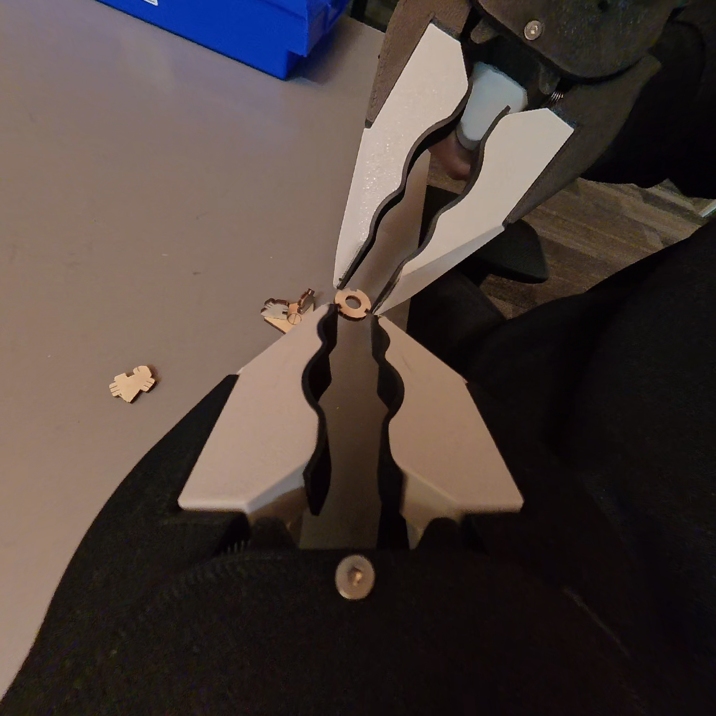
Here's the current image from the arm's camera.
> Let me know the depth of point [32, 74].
0.224 m
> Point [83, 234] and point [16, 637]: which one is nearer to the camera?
Point [16, 637]
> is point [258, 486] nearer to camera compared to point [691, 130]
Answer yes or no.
Yes
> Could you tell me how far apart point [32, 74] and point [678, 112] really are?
0.421 m
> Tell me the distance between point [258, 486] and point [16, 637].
0.118 m
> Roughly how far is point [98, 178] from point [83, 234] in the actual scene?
0.046 m
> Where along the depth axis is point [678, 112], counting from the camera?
0.202 m
